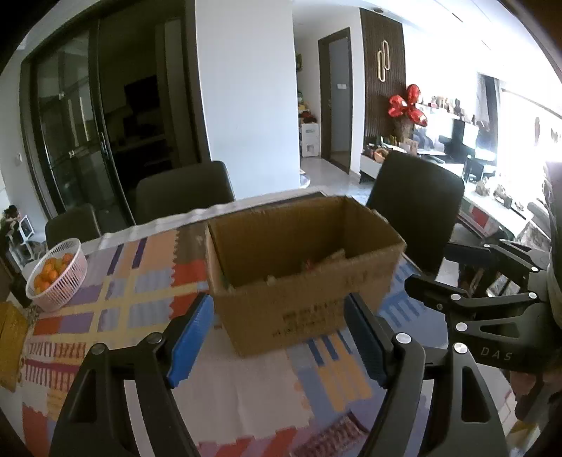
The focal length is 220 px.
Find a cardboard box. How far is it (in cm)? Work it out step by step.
Pixel: (256, 245)
Edge pixels: (292, 202), (322, 334)
Size in pixels = √((322 − 292)² + (334 − 202)²) = 135 px
Real size ≈ 19.9 cm
Distance = focal length × real size / size in pixels = 220 × 19.9 / 135 = 32.4 cm
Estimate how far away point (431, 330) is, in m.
0.272
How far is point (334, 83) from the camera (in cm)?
271.4
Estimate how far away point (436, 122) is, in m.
2.270
